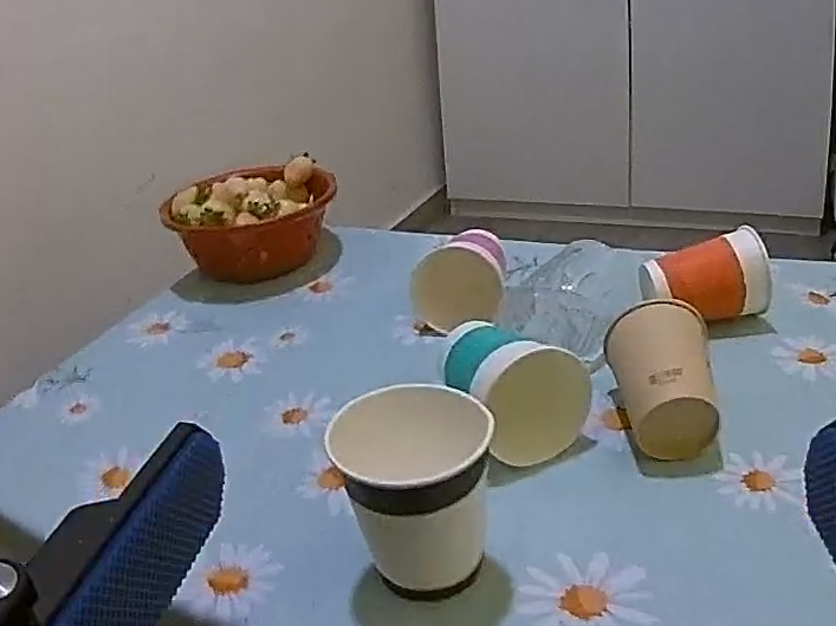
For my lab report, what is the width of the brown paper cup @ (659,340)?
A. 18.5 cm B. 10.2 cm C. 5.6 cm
C
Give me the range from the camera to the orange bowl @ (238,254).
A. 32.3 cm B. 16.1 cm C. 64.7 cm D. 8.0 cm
C
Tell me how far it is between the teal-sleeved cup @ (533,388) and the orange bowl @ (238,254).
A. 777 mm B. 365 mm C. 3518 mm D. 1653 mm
B
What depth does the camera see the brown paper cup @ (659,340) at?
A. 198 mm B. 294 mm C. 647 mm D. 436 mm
D
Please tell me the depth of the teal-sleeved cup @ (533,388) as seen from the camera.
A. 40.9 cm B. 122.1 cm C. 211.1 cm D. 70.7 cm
A
